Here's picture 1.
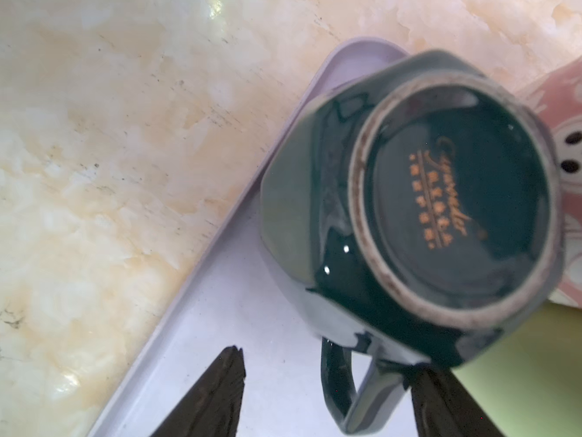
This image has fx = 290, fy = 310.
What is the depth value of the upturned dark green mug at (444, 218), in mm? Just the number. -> 54
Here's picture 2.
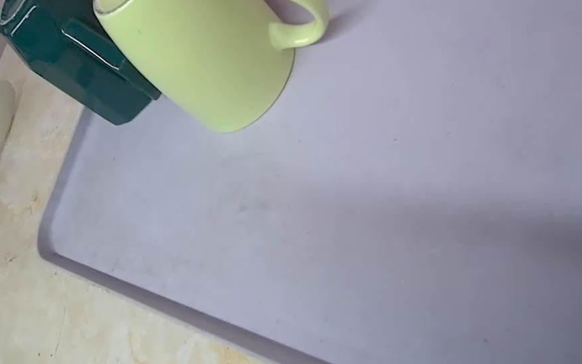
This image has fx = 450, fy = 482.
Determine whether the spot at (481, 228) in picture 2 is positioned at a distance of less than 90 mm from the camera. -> no
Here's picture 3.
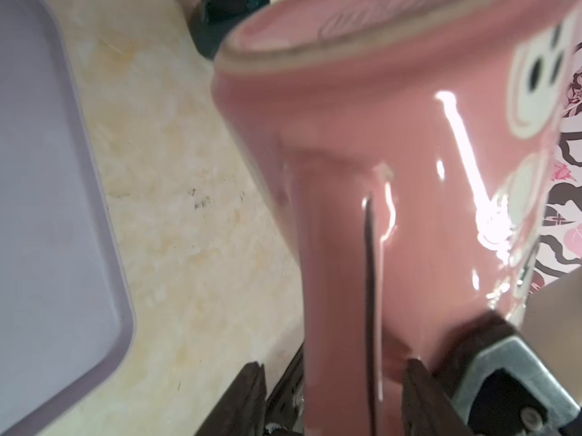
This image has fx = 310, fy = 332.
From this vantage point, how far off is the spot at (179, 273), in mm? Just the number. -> 347
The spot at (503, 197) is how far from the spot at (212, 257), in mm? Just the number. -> 351
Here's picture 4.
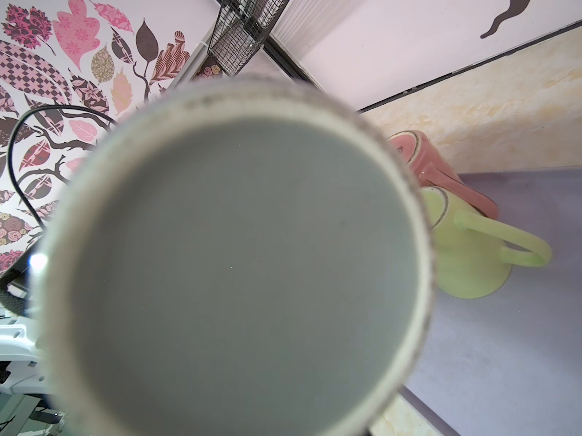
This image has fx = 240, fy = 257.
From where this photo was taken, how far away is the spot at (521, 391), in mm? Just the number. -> 202
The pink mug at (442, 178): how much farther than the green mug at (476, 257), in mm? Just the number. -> 37
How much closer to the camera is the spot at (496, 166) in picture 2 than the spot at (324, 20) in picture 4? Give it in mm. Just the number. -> 412
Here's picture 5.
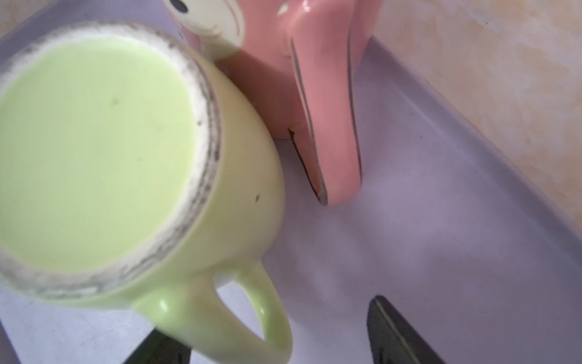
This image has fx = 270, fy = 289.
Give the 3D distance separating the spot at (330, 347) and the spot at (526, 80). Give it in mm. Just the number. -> 191
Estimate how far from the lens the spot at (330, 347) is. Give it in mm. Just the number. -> 144
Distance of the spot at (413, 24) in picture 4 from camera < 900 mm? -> yes
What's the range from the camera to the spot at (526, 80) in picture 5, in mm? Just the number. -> 170
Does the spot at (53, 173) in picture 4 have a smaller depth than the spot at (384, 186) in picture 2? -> no
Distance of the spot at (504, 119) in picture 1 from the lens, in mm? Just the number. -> 55
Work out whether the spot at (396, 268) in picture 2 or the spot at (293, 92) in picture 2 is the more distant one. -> spot at (293, 92) in picture 2
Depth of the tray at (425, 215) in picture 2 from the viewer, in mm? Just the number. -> 211
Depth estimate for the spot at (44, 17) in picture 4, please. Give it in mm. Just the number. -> 564
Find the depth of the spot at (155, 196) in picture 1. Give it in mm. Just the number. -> 158
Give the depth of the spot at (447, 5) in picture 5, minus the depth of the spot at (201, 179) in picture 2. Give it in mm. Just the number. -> -118
